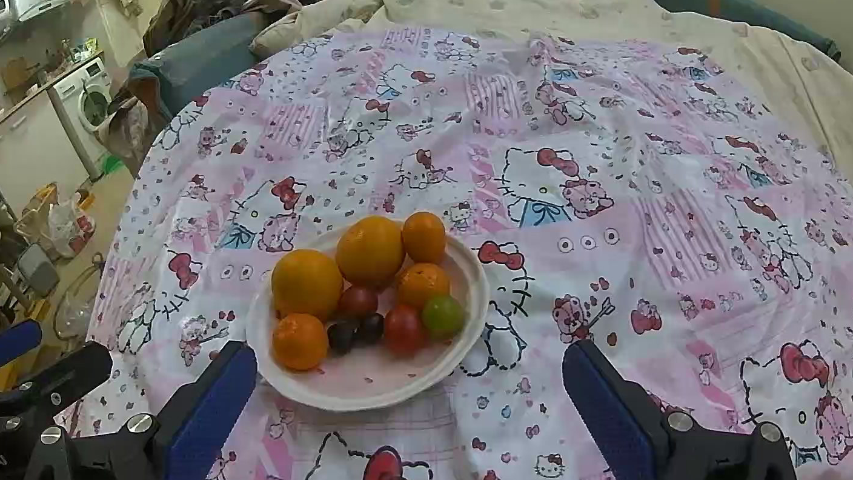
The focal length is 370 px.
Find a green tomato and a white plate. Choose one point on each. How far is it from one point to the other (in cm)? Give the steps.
Green tomato: pixel (442, 314), depth ≈ 26.5 cm
White plate: pixel (368, 377), depth ≈ 26.3 cm
Offset in the image plane ≈ 7.3 cm
Depth offset = 26.5 − 26.3 = 0.2 cm
Total distance = √(offset in the image plane² + depth offset²) = √(7.3² + 0.2²) = 7.3 cm
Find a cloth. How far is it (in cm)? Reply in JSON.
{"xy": [311, 134], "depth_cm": 54.8}
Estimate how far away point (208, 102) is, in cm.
52.1
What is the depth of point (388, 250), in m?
0.307
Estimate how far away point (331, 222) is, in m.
0.383
